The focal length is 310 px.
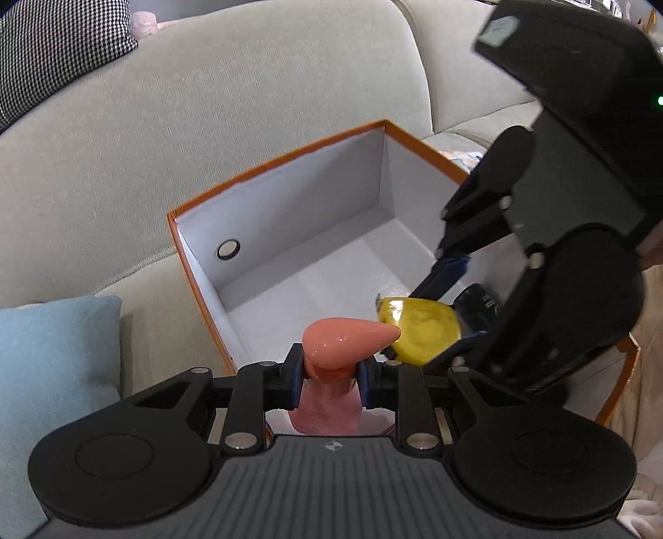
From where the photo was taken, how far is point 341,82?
1.328 feet

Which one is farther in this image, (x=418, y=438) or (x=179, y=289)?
(x=179, y=289)

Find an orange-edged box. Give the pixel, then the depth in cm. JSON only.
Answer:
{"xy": [273, 165], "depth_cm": 25.9}

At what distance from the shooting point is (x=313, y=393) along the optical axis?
124 mm

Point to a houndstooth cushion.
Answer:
(54, 46)

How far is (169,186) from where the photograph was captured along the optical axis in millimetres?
375

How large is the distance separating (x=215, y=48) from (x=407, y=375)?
17.50 inches

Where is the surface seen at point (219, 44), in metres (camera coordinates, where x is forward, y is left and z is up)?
(0.295, 0.154, 0.329)

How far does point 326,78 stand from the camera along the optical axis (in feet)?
1.281

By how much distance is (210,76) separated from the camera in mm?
314

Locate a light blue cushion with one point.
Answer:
[50,373]

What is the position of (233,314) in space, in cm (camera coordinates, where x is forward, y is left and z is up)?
(30.4, 10.3, -2.7)

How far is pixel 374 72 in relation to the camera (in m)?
0.415

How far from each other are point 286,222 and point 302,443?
271mm

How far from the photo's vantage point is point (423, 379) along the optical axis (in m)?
0.091

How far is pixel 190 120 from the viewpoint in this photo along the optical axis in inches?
13.19

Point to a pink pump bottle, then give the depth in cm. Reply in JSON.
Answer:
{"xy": [344, 338], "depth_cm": 11.1}

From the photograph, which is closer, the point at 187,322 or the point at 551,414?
the point at 551,414

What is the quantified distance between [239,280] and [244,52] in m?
0.318

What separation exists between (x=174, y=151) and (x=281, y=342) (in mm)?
301

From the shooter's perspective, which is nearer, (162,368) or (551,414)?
(551,414)
